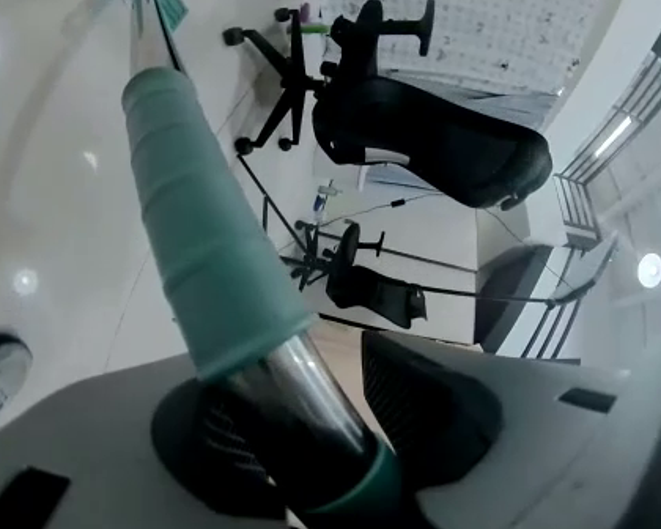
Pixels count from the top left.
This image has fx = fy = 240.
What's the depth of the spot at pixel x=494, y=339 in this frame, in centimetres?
226.9 centimetres or so.
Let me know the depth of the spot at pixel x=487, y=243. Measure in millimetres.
Its depth is about 3033 millimetres.
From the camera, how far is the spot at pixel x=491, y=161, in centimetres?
61.2 centimetres.
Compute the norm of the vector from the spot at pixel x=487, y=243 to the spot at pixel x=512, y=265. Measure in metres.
Somewhere around 0.566 metres.
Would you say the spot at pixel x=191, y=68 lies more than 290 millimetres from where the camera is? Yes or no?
Yes
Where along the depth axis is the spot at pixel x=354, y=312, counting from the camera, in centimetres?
About 218.8 centimetres.
